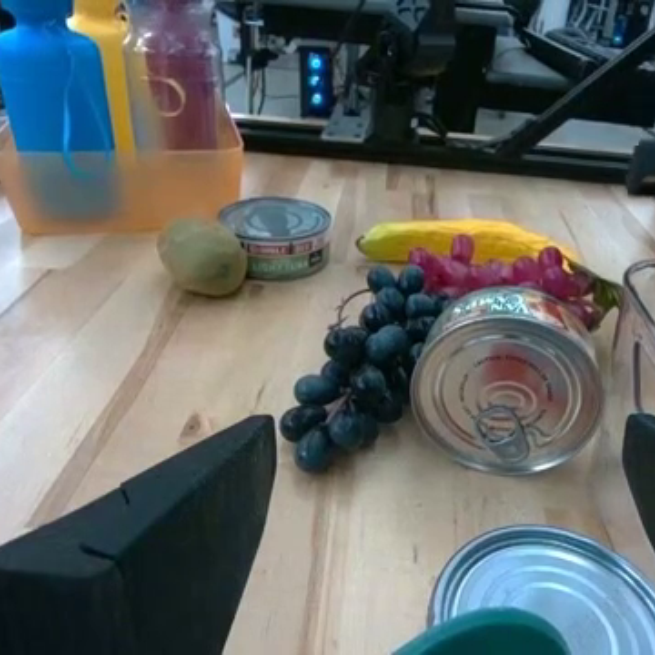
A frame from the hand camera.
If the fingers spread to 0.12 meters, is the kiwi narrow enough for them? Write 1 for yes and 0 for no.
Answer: 1
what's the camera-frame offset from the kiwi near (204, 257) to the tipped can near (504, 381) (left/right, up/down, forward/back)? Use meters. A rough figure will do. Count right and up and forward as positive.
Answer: (0.17, -0.07, -0.14)
